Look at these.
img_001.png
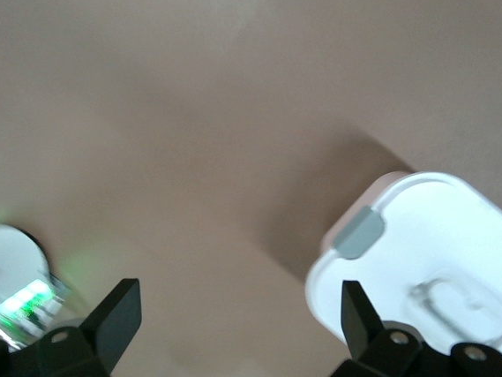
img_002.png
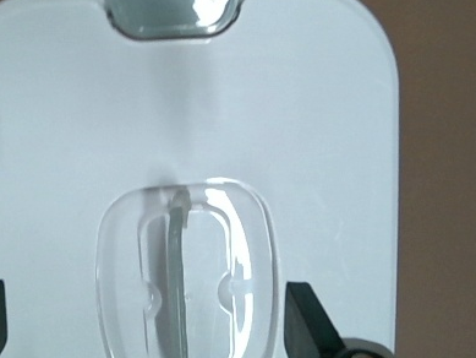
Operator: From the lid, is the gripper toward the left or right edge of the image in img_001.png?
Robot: left
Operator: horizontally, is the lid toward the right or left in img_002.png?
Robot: left
